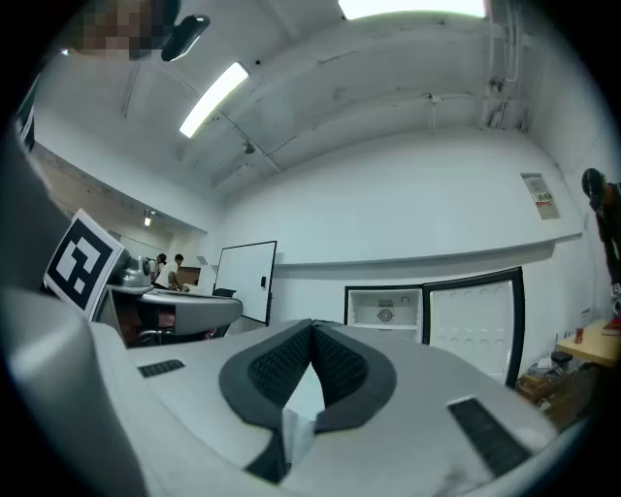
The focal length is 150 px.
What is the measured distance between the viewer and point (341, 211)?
1.47 meters

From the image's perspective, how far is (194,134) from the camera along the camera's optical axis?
5.354 ft

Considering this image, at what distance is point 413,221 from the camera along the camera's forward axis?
1.09 m

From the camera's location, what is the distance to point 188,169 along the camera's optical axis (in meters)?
2.16

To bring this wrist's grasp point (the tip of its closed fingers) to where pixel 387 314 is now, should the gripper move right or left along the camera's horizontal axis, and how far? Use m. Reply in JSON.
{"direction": "right", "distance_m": 0.471}

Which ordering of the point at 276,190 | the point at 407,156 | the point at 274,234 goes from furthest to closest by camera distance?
the point at 276,190 > the point at 274,234 > the point at 407,156

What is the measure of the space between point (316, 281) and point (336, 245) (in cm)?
44.8

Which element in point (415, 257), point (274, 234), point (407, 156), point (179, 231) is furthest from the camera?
point (179, 231)

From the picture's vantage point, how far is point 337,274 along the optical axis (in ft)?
4.70

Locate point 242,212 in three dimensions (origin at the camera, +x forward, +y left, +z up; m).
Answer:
(2.467, 1.254, 0.618)

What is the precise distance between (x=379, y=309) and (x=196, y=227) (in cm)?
320.9

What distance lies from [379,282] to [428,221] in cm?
67.0

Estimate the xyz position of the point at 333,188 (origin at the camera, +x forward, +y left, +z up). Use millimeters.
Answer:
(1612, -249, 662)

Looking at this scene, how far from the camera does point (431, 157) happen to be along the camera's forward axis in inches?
44.84

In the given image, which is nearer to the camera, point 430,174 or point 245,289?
point 430,174

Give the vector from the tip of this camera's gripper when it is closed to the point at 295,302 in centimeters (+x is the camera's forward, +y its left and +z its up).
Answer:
(145.8, 17.3, -57.1)

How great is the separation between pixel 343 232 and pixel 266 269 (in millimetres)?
897

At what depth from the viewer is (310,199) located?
1734mm

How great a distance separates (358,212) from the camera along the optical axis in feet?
4.50

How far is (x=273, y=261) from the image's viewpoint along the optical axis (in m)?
1.53

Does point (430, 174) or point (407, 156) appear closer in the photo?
point (430, 174)

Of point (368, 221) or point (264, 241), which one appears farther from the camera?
point (264, 241)

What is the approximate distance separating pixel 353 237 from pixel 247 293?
1.31 meters

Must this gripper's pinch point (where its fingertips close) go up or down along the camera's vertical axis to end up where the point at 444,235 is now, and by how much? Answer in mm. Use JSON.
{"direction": "up", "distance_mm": 140}

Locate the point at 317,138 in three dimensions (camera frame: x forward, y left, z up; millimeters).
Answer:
(1695, -82, 1438)

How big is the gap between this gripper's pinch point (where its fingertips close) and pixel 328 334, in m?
0.03

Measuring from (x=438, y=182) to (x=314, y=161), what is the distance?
1566mm
